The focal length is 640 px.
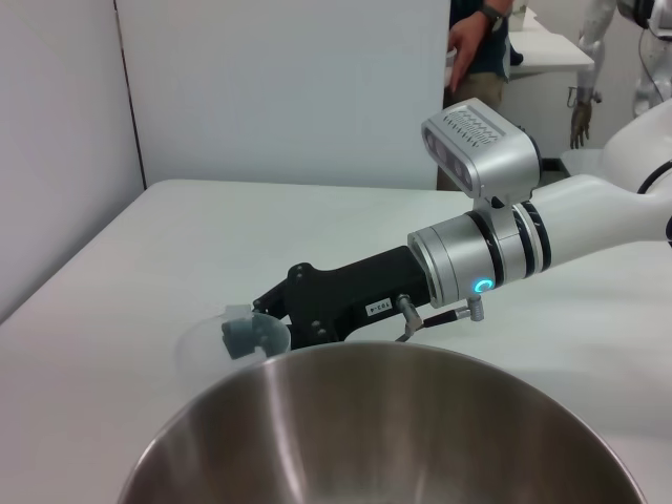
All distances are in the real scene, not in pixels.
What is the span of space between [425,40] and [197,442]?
0.55 m

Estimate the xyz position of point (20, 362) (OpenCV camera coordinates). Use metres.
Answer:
(-0.240, 0.084, 0.502)

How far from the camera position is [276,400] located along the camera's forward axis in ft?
1.13

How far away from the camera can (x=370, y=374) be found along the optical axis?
35.6 cm

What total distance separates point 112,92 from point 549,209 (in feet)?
1.82

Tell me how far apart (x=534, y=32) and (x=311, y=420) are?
1.84 m

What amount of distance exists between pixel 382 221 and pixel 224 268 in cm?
18.8

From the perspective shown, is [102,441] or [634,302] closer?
[102,441]

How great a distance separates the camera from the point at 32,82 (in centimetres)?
60.0

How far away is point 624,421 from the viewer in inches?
16.99

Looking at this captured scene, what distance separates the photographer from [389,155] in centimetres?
79.3

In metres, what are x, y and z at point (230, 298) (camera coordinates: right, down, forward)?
(-0.089, 0.040, 0.575)

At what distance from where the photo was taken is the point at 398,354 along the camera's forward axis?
13.92 inches

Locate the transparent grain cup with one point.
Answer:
(204,337)

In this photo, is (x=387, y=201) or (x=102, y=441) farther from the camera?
(x=387, y=201)

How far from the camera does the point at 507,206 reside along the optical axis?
1.290 feet

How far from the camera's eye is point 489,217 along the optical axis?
1.321 feet

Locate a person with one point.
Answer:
(478, 42)

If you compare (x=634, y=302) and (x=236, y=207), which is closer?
(x=634, y=302)
